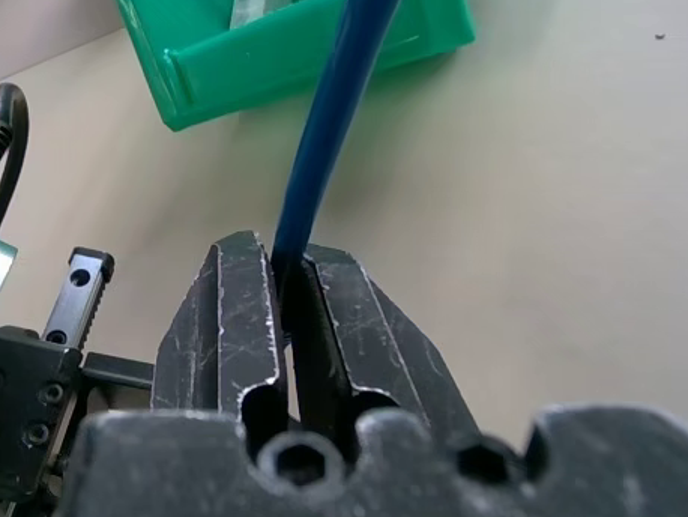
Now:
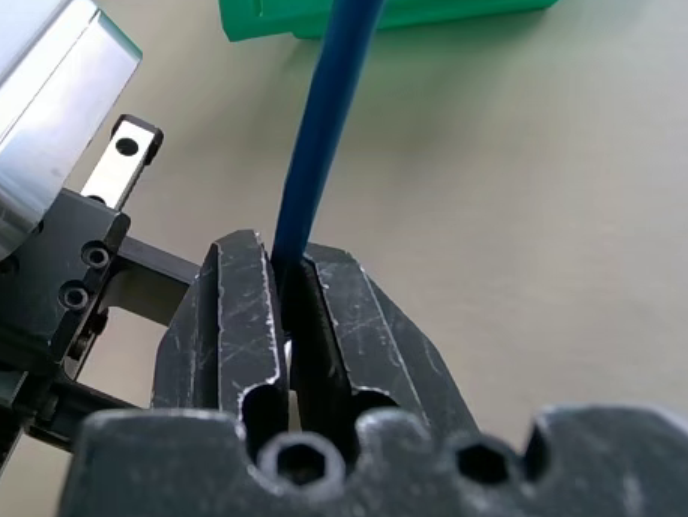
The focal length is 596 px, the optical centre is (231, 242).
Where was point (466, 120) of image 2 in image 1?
[394, 175]
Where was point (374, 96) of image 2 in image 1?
hidden
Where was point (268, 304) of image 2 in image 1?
on the gripper
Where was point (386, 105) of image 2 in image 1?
hidden
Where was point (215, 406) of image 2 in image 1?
on the gripper
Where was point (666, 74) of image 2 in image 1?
[566, 104]
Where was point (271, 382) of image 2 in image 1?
on the gripper
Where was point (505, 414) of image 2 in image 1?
hidden
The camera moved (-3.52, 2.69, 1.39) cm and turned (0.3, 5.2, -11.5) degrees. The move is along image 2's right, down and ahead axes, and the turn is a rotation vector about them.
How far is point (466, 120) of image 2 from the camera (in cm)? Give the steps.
In image 1: (394, 175)
Lens distortion: small
Without the rotation = (394, 175) rotated by (-0.3, -5.2, 11.5) degrees = (347, 207)
Shift in x = 347 − 466 = -119 px
Pixels from centre = 347 − 231 = 116 px
Depth = (focal length × move right − pixels from centre × move ahead) / shift = (596 × (-3.52) − 116 × 1.39) / (-119) = (-2097.92 − 161.24) / (-119) = -2259.16 / (-119) = 19.0 cm
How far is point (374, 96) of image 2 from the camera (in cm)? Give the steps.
In image 1: hidden, so can't triangulate
Depth by eye ≈ 21.0 cm
